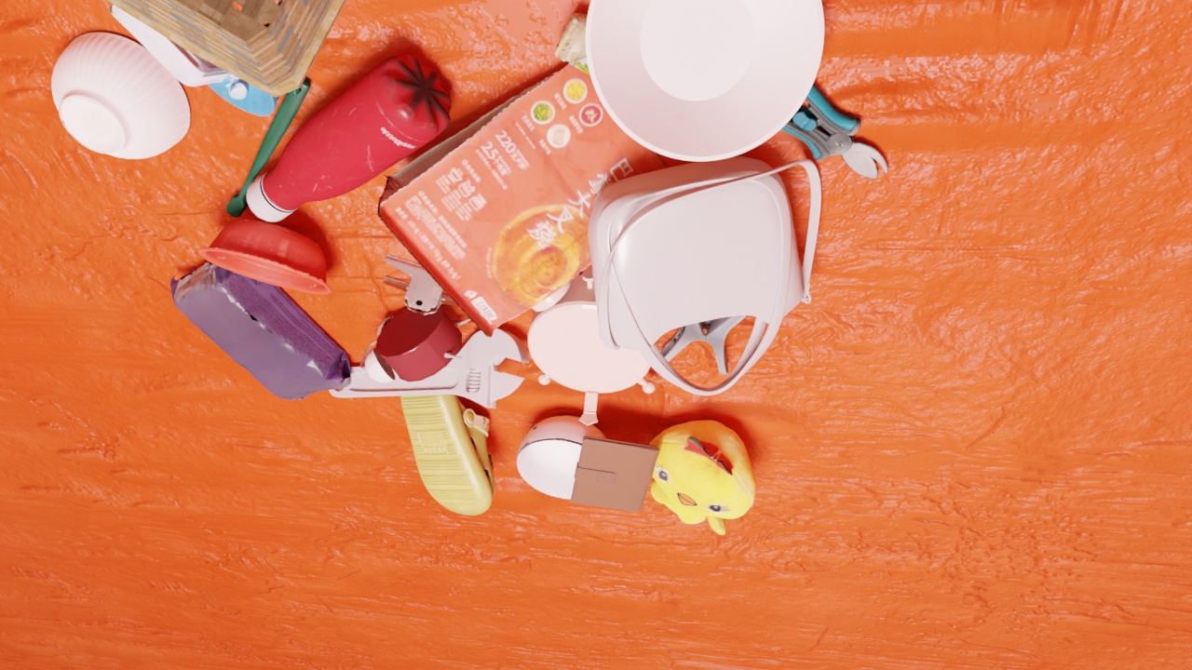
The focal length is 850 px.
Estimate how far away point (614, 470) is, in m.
0.97
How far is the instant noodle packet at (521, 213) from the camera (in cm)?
75.4
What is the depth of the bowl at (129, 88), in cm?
77.7
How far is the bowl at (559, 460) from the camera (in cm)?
101.9
